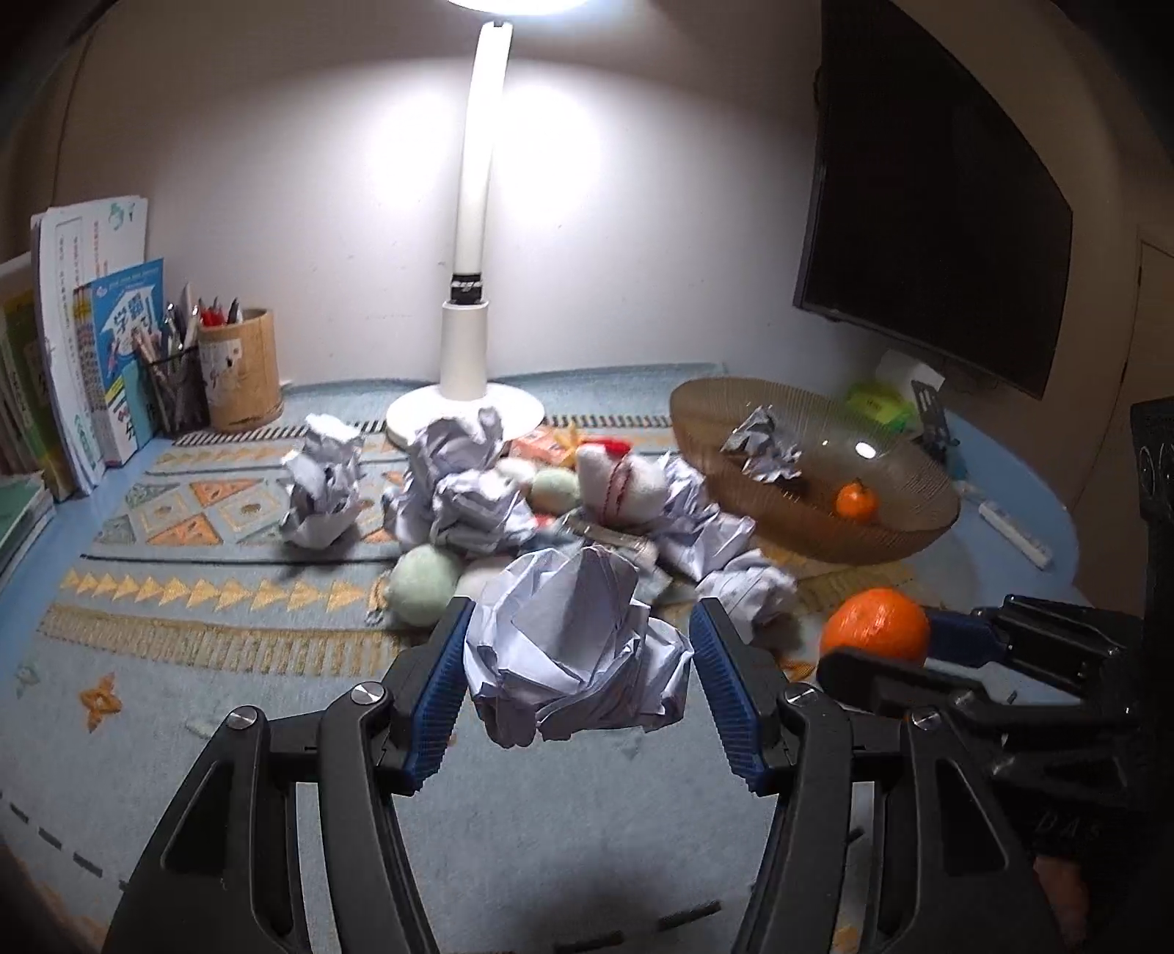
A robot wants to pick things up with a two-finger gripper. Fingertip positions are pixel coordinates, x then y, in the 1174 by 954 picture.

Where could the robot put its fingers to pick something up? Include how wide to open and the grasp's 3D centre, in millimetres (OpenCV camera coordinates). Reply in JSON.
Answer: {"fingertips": [[271, 514], [377, 487]], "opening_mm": 75, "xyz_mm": [-166, 7, 258]}

